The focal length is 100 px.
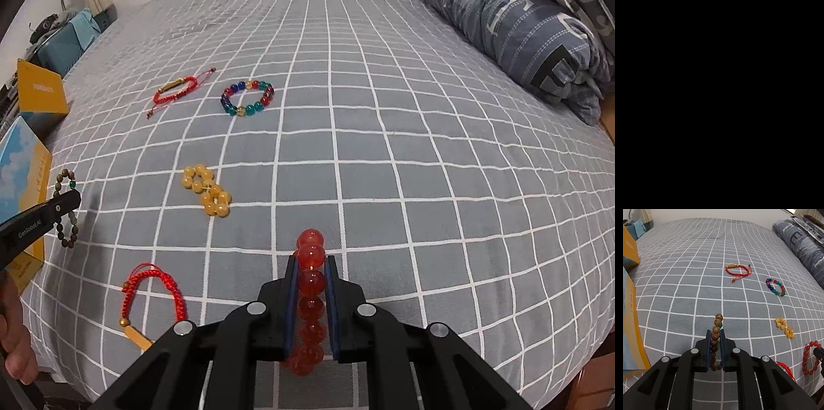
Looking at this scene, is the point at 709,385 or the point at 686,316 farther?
the point at 686,316

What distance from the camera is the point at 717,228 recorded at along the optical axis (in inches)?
20.99

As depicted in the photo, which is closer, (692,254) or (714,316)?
(714,316)

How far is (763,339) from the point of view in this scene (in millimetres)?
158

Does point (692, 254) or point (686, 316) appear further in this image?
point (692, 254)

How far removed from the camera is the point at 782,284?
0.824 ft

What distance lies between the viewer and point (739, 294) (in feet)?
0.66

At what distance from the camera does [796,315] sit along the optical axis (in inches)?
7.76

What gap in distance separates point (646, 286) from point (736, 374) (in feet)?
0.91

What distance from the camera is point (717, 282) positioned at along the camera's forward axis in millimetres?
211

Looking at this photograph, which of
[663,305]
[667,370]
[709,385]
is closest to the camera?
[667,370]

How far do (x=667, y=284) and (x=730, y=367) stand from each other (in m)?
0.21

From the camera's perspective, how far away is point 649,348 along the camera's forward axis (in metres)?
0.12

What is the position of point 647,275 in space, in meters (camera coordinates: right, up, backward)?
(-0.224, 0.105, -0.204)

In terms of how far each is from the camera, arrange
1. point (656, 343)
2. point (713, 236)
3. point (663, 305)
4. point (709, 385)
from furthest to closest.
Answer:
point (713, 236), point (663, 305), point (656, 343), point (709, 385)

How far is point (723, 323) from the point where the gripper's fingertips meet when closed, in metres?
0.04

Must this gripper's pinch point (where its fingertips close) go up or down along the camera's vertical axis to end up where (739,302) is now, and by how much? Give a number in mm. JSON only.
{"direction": "up", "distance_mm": 52}

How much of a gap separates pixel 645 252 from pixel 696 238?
0.30 metres

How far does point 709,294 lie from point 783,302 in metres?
0.18

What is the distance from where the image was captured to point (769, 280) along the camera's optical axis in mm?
247

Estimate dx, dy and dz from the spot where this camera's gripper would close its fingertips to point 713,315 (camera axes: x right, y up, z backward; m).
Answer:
(-0.006, 0.026, -0.038)

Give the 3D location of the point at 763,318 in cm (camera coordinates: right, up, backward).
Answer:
(8.1, -1.8, -17.9)

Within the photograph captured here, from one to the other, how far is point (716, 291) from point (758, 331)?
0.376ft

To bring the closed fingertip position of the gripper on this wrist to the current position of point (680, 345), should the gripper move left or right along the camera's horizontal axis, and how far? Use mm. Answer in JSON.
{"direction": "left", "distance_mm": 56}

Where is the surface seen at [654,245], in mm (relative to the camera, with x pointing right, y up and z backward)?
(-401, 392, -355)

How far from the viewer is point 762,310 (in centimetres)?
18.7

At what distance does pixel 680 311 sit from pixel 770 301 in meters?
0.20
